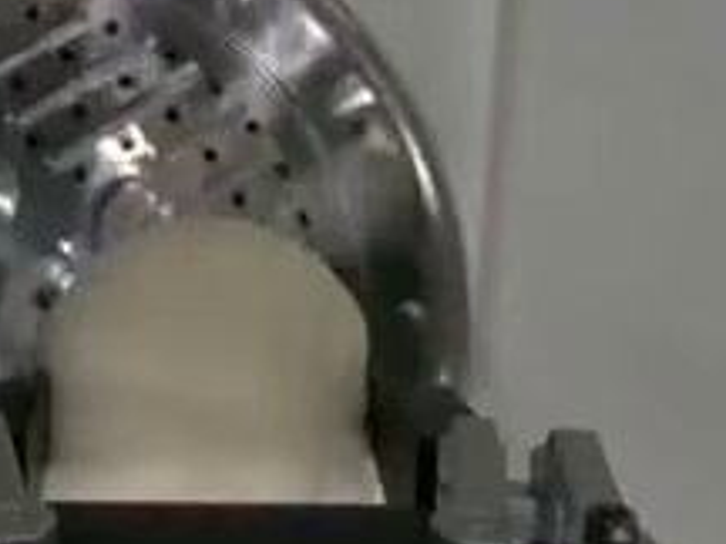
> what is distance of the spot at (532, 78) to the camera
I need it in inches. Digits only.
28.0
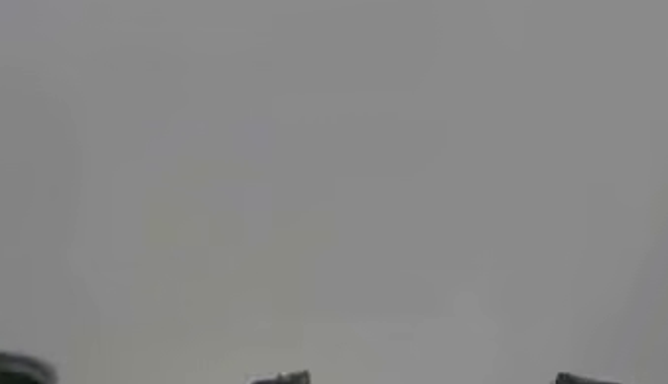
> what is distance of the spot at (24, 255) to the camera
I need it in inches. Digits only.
23.6
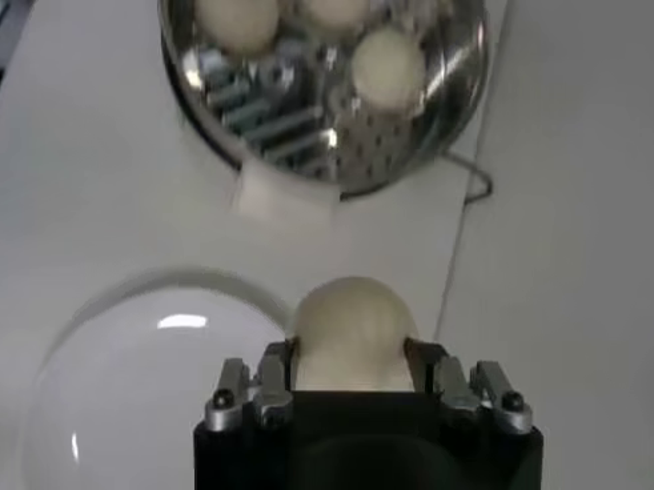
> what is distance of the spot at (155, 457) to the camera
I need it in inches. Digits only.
19.3
